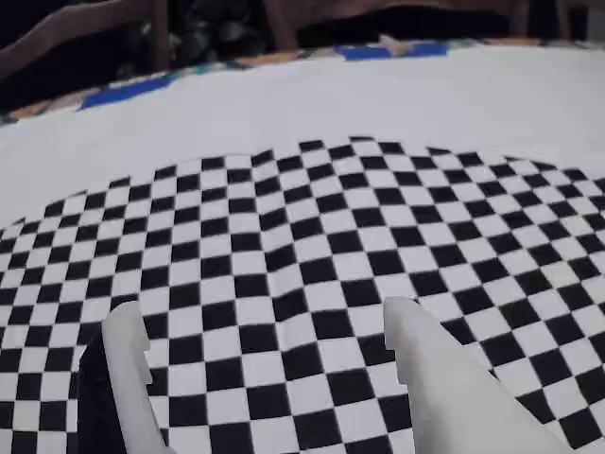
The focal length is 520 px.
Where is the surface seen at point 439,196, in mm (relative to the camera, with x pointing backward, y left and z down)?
(-367, -71, -19)

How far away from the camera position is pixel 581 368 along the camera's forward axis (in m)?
0.24

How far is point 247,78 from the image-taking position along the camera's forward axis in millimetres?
565

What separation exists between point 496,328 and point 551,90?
36.5cm

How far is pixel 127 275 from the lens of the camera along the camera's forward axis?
315mm

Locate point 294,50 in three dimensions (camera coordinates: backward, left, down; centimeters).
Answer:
(-63.4, 5.9, -22.2)

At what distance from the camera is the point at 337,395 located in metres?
0.24

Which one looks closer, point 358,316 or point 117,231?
point 358,316

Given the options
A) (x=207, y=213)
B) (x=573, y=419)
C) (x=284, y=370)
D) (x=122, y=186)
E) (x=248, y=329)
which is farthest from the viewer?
(x=122, y=186)

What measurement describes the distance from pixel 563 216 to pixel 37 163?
49.3 cm

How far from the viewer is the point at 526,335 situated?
260mm

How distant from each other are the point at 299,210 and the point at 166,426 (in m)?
0.18

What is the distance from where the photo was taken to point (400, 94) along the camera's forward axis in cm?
51.1

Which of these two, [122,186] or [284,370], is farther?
[122,186]

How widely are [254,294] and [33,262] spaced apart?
0.615ft

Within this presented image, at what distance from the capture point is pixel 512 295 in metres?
0.28

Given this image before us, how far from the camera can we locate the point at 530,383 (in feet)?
0.77

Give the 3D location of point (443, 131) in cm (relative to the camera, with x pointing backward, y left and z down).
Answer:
(-44.4, -9.1, -8.0)

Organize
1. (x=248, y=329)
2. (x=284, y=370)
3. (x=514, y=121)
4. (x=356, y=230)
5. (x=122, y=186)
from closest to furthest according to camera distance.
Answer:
1. (x=284, y=370)
2. (x=248, y=329)
3. (x=356, y=230)
4. (x=122, y=186)
5. (x=514, y=121)

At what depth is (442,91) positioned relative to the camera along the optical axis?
20.33 inches

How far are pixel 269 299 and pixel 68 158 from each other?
30.0 centimetres

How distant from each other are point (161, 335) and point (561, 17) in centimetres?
87.1

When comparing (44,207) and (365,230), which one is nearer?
(365,230)
